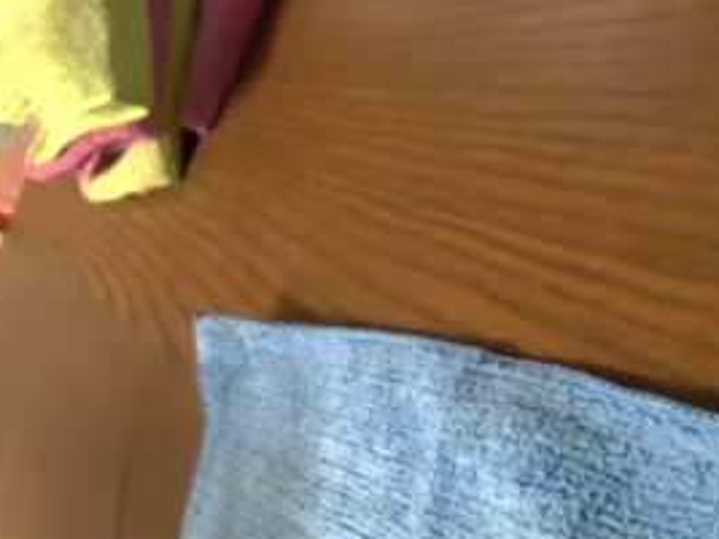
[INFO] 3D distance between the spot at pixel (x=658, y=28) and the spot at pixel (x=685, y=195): 4.9 cm
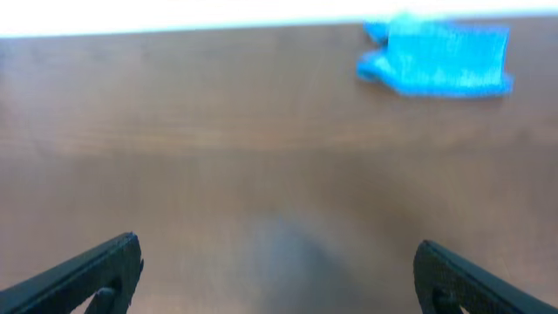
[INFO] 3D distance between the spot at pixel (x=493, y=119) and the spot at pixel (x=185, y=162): 37.1 cm
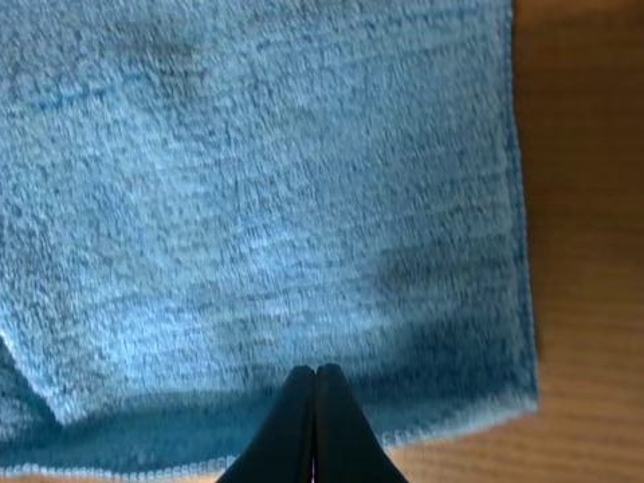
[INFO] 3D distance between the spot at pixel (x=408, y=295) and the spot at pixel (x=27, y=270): 10.6 cm
